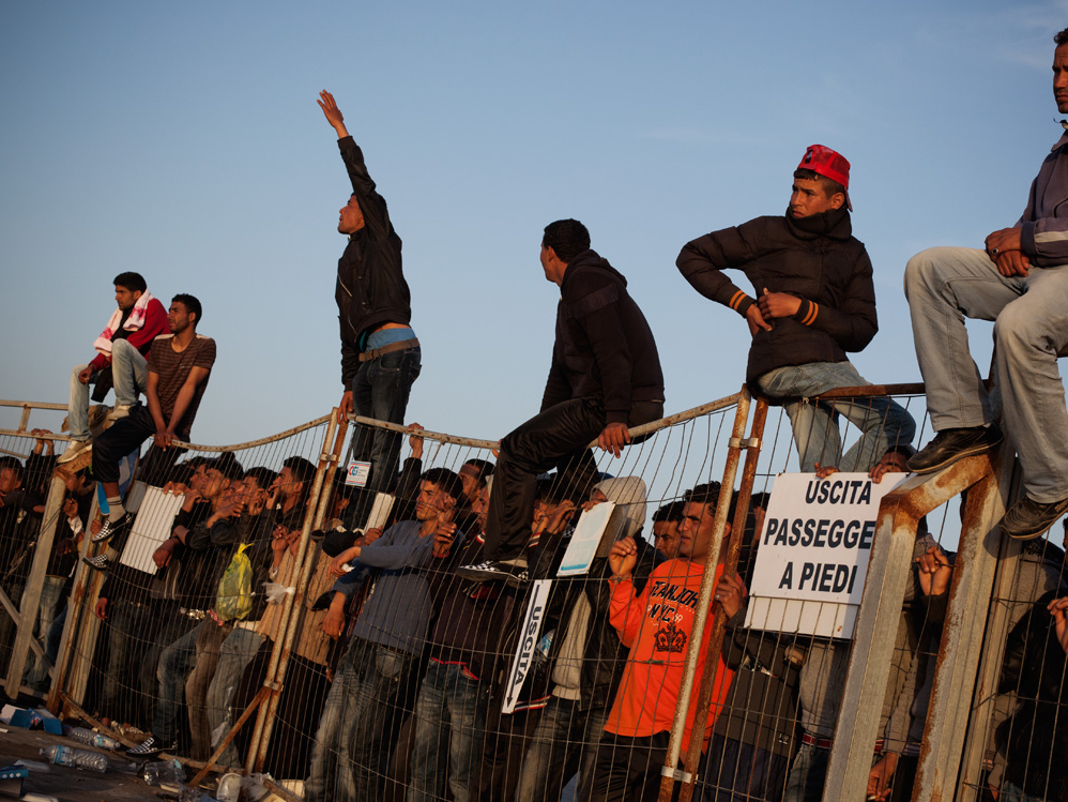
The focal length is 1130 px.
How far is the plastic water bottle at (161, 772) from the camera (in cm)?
753.5
